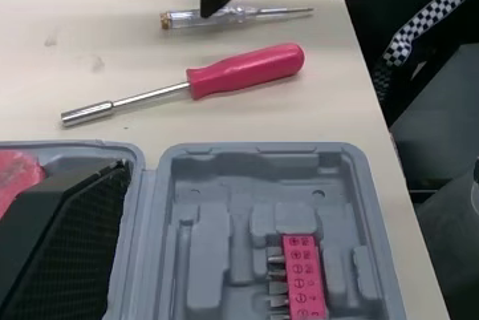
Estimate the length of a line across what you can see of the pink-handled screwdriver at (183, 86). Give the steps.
Physical size ≈ 16.9 cm
Edge pixels: (61, 119), (303, 55)
Size in the image = √((303 − 61)² + (119 − 55)²) = 250 px
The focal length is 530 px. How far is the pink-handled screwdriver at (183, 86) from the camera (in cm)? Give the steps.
Distance = focal length × physical size ÷ size in the image = 530 × 16.9 ÷ 250 = 35.8 cm
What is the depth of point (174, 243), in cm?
25.8
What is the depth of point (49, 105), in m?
0.362
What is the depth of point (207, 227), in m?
0.267
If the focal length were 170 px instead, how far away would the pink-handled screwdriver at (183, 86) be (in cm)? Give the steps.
Distance = focal length × physical size ÷ size in the image = 170 × 16.9 ÷ 250 = 11.5 cm
